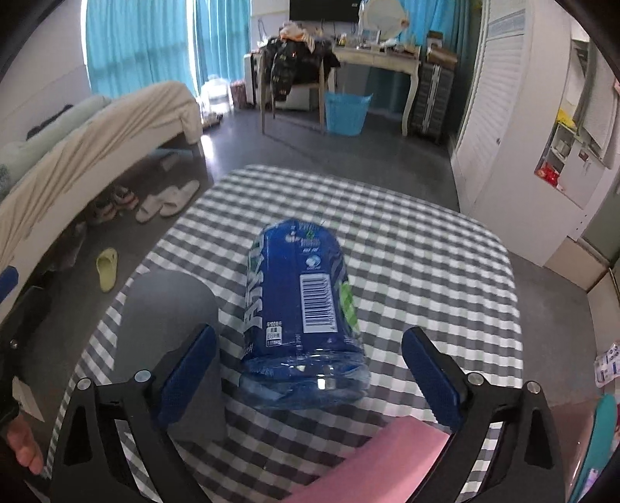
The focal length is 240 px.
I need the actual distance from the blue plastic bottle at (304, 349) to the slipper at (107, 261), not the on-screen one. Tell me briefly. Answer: Straight line: 116.0 cm.
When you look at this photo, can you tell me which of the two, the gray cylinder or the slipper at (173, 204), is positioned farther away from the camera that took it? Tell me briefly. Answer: The slipper is further away.
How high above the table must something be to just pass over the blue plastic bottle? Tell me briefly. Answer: It reaches 6.5 cm.
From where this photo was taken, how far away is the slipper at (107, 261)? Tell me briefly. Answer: Looks like 80.2 cm.
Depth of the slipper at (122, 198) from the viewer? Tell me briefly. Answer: About 101.2 cm.
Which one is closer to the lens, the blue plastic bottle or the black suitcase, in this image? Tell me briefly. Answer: The blue plastic bottle is closer.
